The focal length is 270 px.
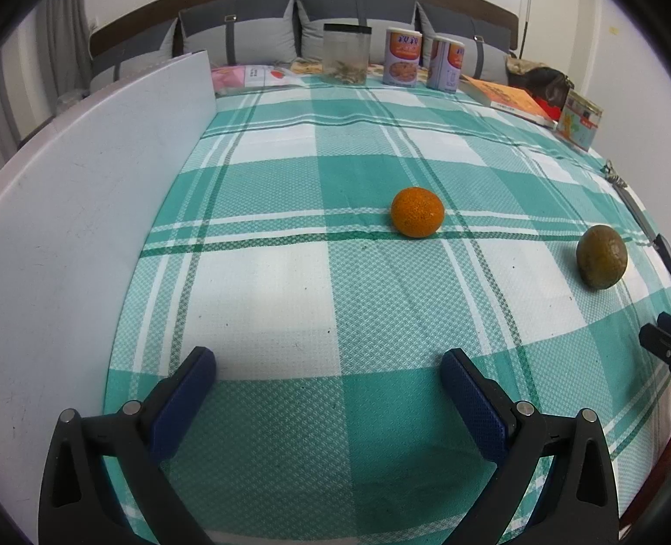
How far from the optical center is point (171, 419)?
6.3 centimetres

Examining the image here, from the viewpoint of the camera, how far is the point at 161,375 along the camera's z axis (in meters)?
0.10

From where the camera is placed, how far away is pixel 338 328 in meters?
0.12

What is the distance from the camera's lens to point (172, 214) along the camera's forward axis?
168mm

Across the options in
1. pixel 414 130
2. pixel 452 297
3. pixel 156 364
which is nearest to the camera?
pixel 156 364

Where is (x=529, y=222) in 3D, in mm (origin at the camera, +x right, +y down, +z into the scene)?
(159, -41, 175)

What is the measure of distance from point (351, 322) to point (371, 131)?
0.21 m

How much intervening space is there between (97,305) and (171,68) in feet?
0.68

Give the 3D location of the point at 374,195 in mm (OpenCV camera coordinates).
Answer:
(27, -53, 180)

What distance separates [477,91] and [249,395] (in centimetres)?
61.9

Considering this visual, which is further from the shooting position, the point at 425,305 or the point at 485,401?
the point at 425,305

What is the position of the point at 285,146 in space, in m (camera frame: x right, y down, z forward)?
(-0.046, -0.116, 0.224)

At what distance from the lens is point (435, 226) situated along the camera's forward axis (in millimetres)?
145

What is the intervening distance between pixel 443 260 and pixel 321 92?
0.34 m

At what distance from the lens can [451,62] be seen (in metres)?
0.35

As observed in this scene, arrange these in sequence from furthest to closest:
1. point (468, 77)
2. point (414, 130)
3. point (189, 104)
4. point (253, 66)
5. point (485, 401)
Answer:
point (468, 77) > point (253, 66) > point (414, 130) > point (189, 104) > point (485, 401)

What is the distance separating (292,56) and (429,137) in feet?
3.56

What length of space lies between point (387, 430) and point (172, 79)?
0.970 feet

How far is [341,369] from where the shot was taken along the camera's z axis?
108 mm

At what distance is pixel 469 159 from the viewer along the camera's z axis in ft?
0.75

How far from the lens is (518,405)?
0.208 feet

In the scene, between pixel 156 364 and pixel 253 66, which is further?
pixel 253 66

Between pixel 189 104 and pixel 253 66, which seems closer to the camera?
pixel 189 104
